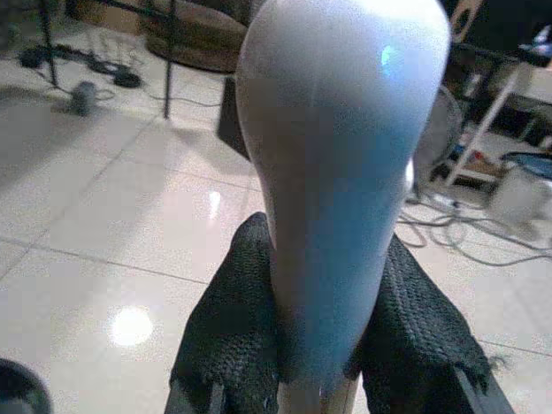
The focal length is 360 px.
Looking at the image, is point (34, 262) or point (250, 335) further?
point (34, 262)

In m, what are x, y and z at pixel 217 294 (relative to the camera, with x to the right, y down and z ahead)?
(-0.011, 0.016, 0.065)

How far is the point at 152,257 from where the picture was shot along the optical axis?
37.57 inches

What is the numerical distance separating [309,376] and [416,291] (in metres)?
0.03

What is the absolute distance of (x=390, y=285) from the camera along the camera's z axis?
6.3 cm

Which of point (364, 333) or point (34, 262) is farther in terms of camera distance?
point (34, 262)

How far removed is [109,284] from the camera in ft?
2.84

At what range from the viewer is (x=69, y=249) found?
0.92 metres

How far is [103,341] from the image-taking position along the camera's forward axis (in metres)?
0.76

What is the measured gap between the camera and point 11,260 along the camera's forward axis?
2.804ft

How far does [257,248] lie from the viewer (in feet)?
0.23

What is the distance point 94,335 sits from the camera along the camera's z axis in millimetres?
768

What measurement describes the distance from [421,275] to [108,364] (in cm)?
81.7

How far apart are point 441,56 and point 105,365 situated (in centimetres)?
83.6

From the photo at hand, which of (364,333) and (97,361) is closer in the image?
(364,333)

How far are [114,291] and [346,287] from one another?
91.2 centimetres

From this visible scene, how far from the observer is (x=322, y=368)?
6.5cm

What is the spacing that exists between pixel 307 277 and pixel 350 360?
2.0 centimetres

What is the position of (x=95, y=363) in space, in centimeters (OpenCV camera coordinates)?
(-36.5, 31.5, 72.5)

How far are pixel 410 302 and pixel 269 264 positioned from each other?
0.03 metres

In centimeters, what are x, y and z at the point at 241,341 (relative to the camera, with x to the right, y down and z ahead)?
(-0.5, 2.1, 5.6)
